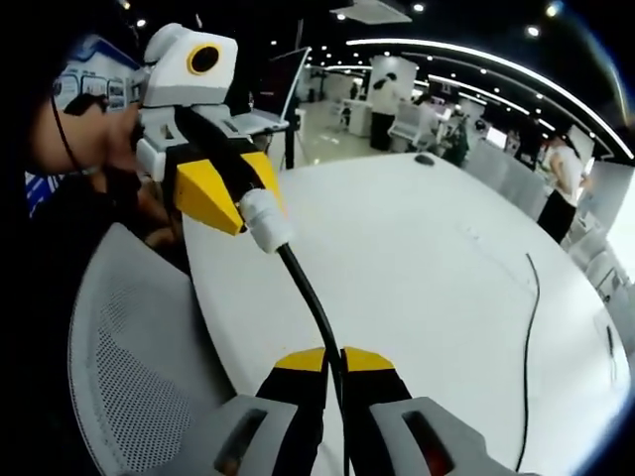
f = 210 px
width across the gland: 0.7 inches.
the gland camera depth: 3.8 inches.
